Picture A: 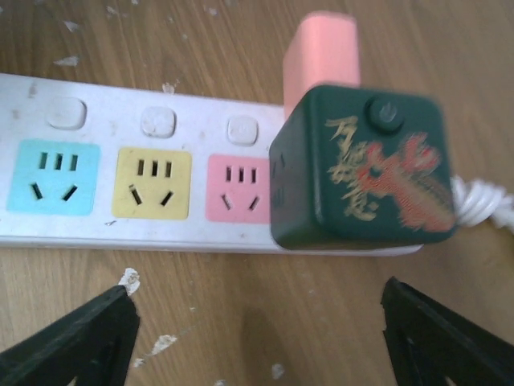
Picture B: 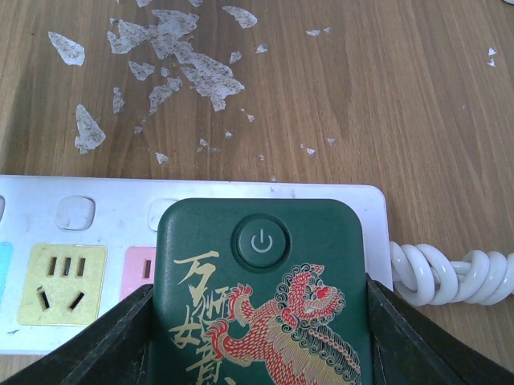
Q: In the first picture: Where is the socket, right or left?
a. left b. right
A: a. left
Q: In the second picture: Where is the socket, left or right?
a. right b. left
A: b. left
